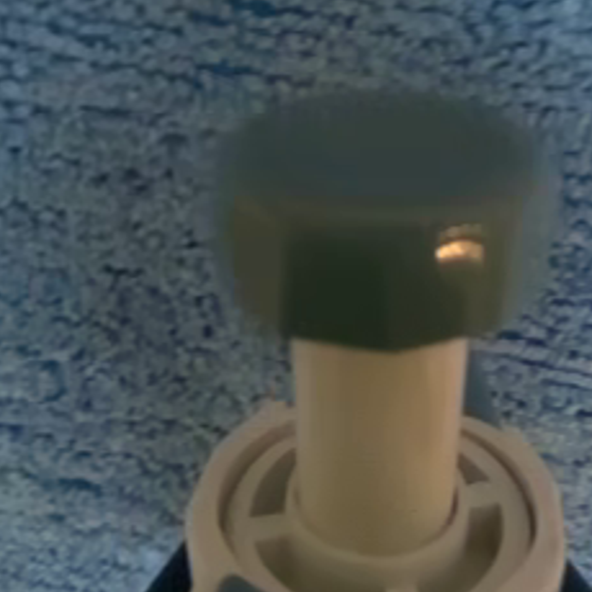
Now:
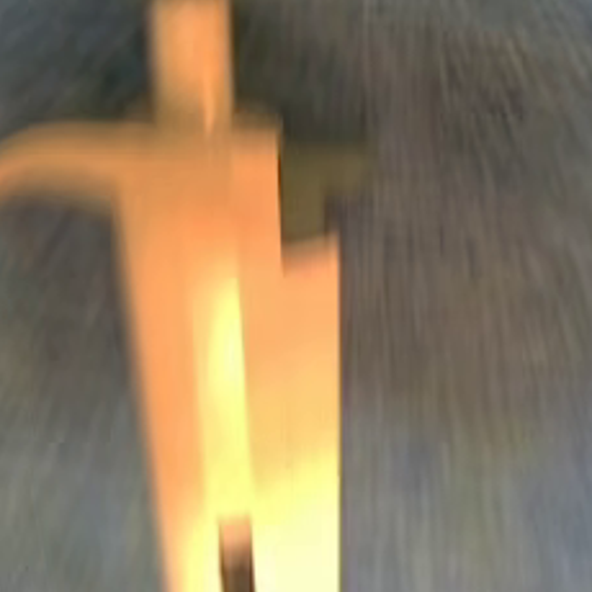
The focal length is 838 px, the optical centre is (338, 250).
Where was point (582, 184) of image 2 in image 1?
out of view
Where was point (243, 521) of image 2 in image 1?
out of view
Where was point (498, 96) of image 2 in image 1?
out of view
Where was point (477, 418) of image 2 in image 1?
out of view
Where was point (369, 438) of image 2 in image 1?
out of view
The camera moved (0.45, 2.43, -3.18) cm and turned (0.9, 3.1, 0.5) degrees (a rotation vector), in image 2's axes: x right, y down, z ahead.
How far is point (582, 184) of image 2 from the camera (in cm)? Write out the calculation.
Same point in image 1: out of view, so can't triangulate
Depth ~ 14.7 cm
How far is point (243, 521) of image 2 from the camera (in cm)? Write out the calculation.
Same point in image 1: out of view, so can't triangulate
Depth ~ 15.8 cm
